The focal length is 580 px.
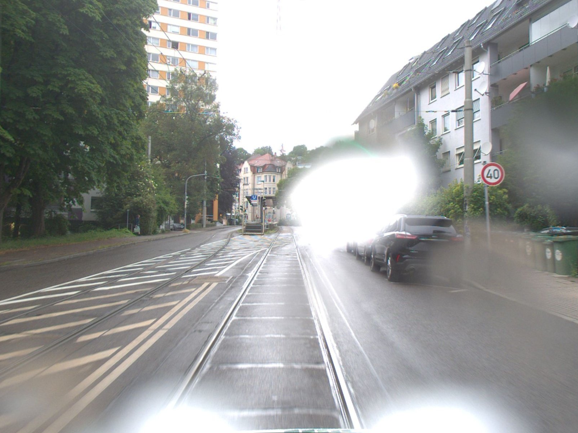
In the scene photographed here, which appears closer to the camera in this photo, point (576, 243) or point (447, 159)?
point (576, 243)

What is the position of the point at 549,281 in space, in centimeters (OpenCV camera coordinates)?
(657, 157, 1463)

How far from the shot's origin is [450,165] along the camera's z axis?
42498 mm

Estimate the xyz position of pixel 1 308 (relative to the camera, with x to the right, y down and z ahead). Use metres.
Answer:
(-5.06, 1.54, 10.38)

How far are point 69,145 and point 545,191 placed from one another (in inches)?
1239

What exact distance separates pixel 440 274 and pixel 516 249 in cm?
594

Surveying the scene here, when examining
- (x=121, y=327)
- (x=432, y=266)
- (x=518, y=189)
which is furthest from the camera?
(x=518, y=189)

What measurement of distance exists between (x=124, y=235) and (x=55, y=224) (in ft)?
18.2

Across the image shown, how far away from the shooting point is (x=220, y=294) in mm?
12012

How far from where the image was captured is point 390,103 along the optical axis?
52.5 m

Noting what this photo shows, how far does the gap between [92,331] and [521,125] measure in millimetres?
20866

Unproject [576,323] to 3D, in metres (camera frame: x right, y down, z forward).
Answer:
(4.57, 1.63, 9.20)

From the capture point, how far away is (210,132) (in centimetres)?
7422

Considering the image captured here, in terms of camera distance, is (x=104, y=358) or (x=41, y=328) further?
(x=41, y=328)

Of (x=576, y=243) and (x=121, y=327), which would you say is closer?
(x=121, y=327)

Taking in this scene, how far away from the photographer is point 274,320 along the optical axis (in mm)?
8866

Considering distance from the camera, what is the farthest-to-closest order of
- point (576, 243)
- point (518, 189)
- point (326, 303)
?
point (518, 189) → point (576, 243) → point (326, 303)

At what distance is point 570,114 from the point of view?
77.8 feet

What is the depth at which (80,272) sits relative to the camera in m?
17.1

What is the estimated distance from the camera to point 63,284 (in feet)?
46.0

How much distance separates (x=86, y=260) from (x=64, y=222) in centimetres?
2354

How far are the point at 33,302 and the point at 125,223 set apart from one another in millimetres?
40089

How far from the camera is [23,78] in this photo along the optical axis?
79.9 ft
